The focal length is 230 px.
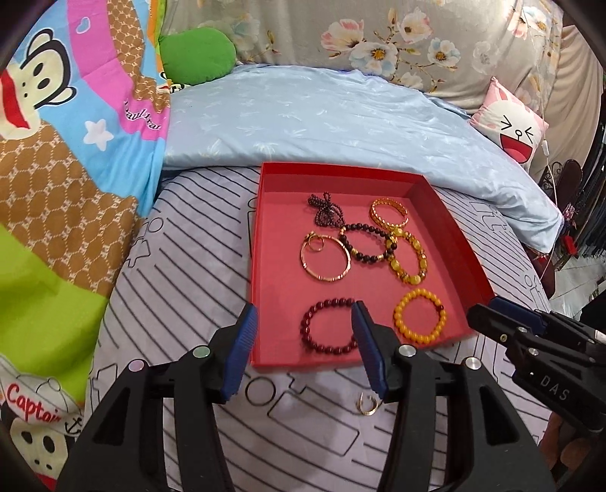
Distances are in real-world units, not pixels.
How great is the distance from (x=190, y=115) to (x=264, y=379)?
19.53 inches

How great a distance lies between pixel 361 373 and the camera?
0.177 meters

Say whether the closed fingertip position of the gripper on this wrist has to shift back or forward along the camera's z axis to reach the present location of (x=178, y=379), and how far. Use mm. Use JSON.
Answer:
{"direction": "back", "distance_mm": 71}

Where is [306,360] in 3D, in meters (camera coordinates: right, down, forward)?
(0.003, 0.097, 0.180)

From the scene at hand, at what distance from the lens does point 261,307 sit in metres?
0.208

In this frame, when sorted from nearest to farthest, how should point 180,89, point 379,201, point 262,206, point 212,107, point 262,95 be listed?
1. point 262,206
2. point 379,201
3. point 212,107
4. point 262,95
5. point 180,89

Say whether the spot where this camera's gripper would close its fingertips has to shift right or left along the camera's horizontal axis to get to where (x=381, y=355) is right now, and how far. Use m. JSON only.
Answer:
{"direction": "right", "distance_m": 0.029}

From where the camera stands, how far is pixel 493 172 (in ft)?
1.430

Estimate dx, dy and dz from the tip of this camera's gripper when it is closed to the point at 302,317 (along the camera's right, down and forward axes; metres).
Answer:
(0.000, 0.031, 0.076)

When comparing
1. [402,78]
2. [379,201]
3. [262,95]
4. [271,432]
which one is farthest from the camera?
[402,78]

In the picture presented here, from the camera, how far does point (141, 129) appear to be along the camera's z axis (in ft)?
1.010

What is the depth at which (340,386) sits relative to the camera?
16.9 cm

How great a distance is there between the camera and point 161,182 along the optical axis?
35.3 cm

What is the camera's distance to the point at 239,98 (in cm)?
48.4

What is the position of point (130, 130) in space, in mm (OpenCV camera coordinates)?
(-314, -209, 297)

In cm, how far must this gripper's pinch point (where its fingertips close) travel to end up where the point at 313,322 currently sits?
8.1

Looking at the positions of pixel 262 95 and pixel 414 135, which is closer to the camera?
pixel 414 135

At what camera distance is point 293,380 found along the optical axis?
170 millimetres

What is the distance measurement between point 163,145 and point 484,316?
454 mm

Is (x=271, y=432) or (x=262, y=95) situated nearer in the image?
(x=271, y=432)

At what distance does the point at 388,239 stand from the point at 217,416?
257mm

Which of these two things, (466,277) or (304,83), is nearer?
(466,277)

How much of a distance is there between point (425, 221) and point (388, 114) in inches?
15.77

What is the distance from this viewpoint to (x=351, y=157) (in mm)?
337

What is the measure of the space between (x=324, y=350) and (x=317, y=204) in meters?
0.182

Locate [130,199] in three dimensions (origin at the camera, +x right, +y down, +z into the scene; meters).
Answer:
(-0.237, -0.064, 0.251)

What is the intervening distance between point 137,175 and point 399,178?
39.3cm
